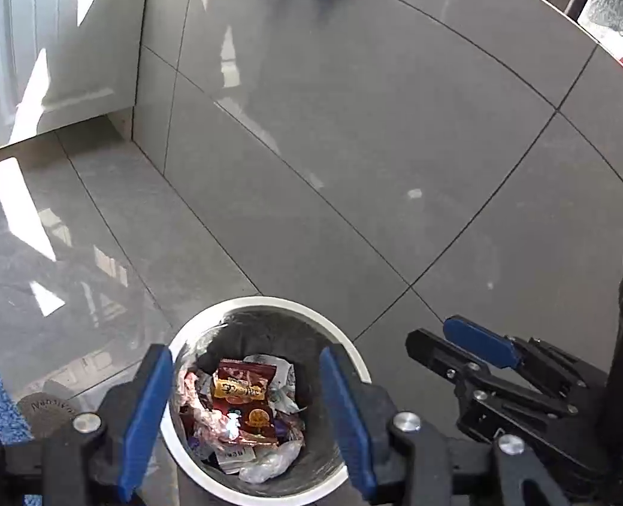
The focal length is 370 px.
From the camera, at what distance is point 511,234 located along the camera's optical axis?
36.5cm

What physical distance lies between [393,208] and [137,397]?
1.382ft

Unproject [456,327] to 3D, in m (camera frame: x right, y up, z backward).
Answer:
(0.099, -0.049, -0.232)

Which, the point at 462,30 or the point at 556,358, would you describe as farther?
the point at 462,30

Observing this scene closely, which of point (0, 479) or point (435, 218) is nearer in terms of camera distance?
point (0, 479)

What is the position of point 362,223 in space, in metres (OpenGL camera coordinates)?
(0.072, 0.041, -0.508)

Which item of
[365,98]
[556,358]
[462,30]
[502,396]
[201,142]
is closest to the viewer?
[502,396]

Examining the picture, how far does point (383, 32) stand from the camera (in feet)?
1.181

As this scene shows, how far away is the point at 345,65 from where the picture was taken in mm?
414

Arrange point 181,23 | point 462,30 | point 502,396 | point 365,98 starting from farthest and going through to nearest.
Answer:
point 181,23 → point 365,98 → point 462,30 → point 502,396

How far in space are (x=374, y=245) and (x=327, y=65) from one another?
0.821ft

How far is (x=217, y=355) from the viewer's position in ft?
1.533

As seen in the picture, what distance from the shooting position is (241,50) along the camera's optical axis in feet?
1.688

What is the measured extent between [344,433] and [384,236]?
42.0cm

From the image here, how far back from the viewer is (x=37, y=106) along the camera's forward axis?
59.9cm

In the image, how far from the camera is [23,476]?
0.052 m

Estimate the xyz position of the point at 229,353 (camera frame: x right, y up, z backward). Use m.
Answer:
(-0.108, -0.137, -0.478)

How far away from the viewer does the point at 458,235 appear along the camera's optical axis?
0.417 m

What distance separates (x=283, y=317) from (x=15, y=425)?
347mm

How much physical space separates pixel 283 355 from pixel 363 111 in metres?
0.342

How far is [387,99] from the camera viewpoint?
40.0 centimetres

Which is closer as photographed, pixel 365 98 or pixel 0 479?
pixel 0 479

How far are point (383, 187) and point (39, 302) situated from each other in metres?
0.636
